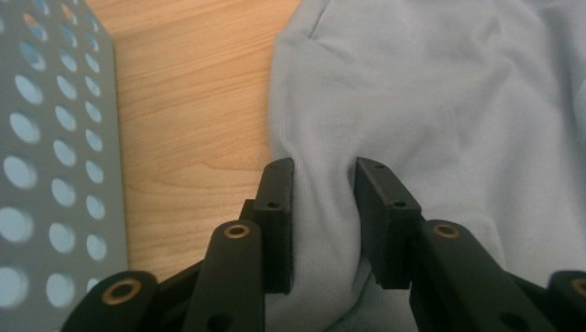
Q1. As seen in the photo, which lies farther from the camera: the spot at (x=239, y=208) or the spot at (x=437, y=197)?
1: the spot at (x=239, y=208) 2: the spot at (x=437, y=197)
A1. 1

Q2. For this image, determine the depth of the shirt at (x=448, y=89).
1: 22.3 cm 2: 13.8 cm
A2. 2

Q3. Relative to the spot at (x=340, y=264), how far back does the spot at (x=322, y=169) sit?
1: 2.5 cm 2: 5.1 cm
A3. 1

Q4. Tell me how far into the scene the spot at (x=444, y=29) sits, measured from the camera.
1: 25.9 cm 2: 10.1 cm 3: 16.2 cm 4: 6.3 cm
A4. 3

Q5. What margin of depth does the spot at (x=319, y=15) have over the spot at (x=278, y=264)?
1: 4.7 cm 2: 9.6 cm
A5. 2

Q6. If you stretched a string from the spot at (x=340, y=264) straight to the shirt at (x=448, y=89), how long would it be?
1: 4.6 cm 2: 2.1 cm 3: 9.8 cm
A6. 3

